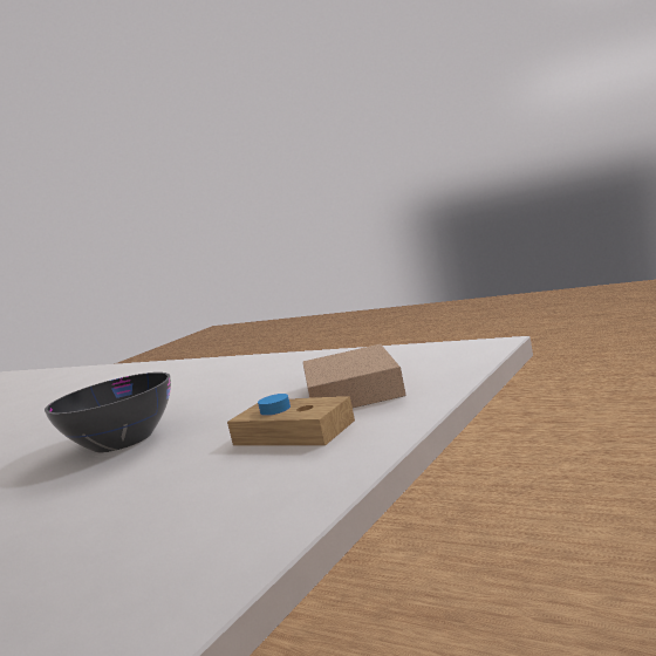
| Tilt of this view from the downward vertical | 80° |
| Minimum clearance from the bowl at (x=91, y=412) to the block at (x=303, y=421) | 11.5 centimetres |
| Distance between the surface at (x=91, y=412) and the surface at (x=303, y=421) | 24.8 centimetres |
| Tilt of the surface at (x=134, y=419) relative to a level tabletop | 61° |
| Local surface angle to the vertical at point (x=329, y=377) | 88° |
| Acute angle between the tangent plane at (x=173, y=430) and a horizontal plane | 0° |
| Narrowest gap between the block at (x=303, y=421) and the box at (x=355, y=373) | 1.3 centimetres |
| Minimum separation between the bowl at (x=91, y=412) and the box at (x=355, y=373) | 16.3 centimetres |
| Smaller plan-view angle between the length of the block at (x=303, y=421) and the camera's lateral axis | 29° |
